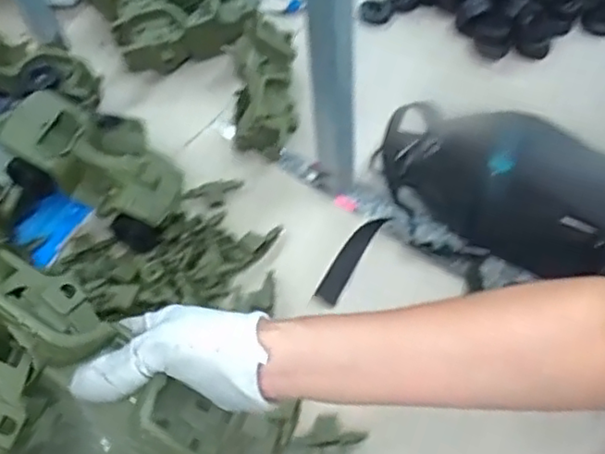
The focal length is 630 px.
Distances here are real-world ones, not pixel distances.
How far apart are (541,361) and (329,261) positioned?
32.4cm

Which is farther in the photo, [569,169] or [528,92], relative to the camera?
[528,92]

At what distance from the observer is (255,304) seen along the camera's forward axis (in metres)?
0.62

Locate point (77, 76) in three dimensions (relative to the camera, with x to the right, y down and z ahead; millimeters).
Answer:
(-264, -177, 737)

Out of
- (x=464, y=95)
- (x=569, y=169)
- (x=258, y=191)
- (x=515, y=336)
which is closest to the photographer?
(x=515, y=336)

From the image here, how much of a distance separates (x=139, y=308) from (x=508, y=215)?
1.216 feet

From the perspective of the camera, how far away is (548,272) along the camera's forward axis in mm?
624

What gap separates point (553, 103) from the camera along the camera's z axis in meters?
0.75

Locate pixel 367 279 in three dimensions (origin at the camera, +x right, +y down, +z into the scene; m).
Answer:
(0.067, 0.054, 0.645)

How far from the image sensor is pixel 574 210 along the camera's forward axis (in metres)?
0.59

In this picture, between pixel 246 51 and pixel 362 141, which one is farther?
pixel 362 141

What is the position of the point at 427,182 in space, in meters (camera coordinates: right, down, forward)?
(0.131, -0.046, 0.659)

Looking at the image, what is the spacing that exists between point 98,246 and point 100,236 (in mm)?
11

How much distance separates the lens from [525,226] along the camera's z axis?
2.030 feet

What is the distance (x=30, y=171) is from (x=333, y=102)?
29.3 cm

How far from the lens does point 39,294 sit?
15.31 inches

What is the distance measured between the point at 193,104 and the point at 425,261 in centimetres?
37.5

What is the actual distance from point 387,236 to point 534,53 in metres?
0.32

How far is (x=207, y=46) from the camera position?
2.685 feet

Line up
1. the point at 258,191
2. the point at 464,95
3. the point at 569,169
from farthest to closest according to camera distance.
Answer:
1. the point at 464,95
2. the point at 258,191
3. the point at 569,169

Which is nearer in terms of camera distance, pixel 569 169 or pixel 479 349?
pixel 479 349

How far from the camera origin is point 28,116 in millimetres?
593

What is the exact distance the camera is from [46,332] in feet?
1.18
